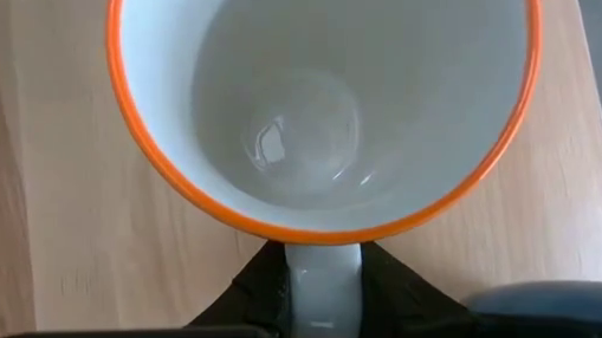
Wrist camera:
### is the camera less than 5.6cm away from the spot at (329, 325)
No

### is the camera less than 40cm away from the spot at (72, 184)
Yes

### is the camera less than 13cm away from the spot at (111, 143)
No

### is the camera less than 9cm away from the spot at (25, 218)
No

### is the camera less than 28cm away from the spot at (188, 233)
Yes

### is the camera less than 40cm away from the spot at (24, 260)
Yes

